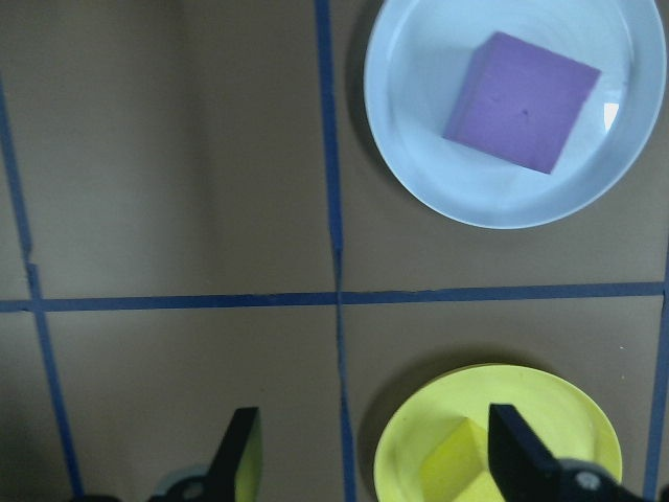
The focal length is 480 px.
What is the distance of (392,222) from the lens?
0.355 meters

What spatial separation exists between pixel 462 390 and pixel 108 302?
28.9 centimetres

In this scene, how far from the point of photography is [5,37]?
1.129ft

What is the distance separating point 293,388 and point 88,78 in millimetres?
279

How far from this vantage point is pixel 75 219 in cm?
37.3

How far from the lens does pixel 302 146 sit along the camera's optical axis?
1.137 ft

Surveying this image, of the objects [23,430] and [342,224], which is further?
[23,430]

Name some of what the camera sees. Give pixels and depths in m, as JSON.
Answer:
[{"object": "pale blue plate", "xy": [419, 156], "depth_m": 0.338}, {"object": "yellow block", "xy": [448, 466], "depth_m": 0.361}, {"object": "purple block", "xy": [523, 98], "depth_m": 0.271}, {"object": "yellow plate", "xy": [459, 403], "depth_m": 0.380}]

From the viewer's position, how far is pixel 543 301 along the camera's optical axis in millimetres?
362

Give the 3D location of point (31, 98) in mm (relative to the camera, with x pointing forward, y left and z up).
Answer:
(353, 225, 111)

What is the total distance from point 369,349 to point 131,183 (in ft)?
0.727

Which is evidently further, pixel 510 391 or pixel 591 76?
pixel 510 391

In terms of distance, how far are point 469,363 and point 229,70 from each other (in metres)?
0.281

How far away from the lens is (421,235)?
35.6 centimetres

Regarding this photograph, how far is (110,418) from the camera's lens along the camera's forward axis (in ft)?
1.348

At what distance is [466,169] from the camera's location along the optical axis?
0.338m

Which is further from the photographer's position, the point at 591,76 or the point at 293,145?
the point at 293,145

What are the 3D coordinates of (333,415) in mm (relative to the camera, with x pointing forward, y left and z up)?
(395, 4, -135)
